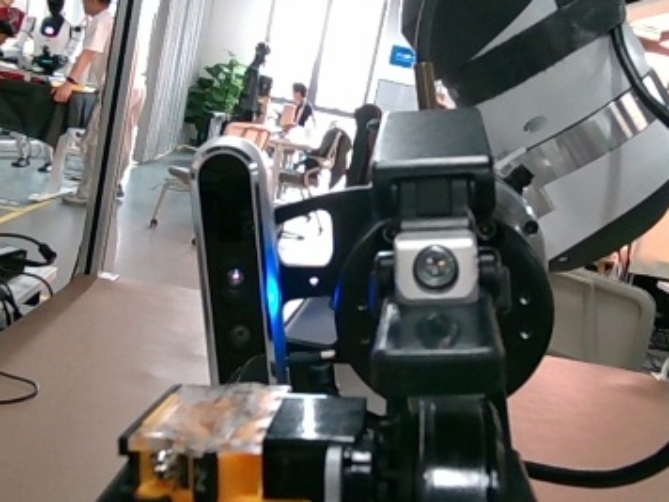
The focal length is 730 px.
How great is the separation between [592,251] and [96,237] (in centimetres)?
123.8

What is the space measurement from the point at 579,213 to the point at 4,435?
70.4 centimetres

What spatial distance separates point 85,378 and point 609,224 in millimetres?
814

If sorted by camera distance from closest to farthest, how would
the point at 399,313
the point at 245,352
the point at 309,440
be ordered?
1. the point at 309,440
2. the point at 399,313
3. the point at 245,352

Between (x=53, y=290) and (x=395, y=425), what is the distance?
54.83 inches

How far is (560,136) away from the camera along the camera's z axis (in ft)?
1.08

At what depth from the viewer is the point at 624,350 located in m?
2.00

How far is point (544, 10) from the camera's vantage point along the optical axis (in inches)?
12.92

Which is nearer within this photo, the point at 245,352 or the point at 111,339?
the point at 245,352

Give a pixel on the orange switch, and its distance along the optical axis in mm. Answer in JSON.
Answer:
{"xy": [241, 491], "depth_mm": 126}

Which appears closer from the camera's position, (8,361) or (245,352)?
(245,352)

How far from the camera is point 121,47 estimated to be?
134.6cm

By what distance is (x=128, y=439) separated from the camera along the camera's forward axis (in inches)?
5.20

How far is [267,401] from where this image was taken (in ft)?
0.48

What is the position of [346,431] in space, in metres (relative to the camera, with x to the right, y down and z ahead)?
(0.002, 0.032, 0.130)

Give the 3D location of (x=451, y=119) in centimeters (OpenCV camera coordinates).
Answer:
(3.3, -3.7, 19.9)

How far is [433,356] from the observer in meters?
0.14

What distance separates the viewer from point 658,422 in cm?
124.1
